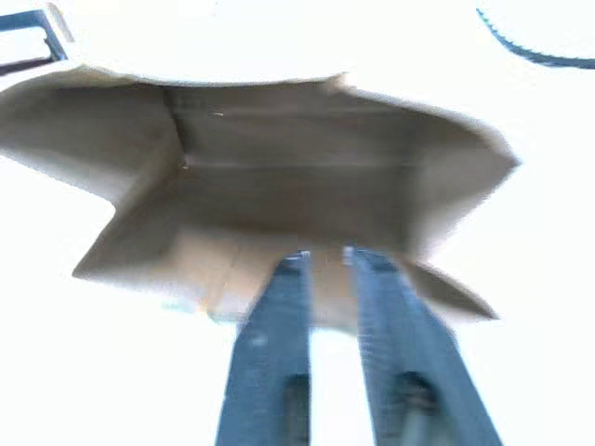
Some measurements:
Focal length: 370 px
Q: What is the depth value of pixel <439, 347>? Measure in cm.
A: 6.3
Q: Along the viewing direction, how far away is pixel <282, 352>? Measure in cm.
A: 6.3
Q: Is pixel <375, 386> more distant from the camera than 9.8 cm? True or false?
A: false
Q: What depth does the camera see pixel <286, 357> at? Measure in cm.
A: 6.2
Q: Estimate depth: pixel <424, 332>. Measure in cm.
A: 6.5
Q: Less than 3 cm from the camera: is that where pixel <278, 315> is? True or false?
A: false
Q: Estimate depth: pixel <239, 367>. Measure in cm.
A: 6.0
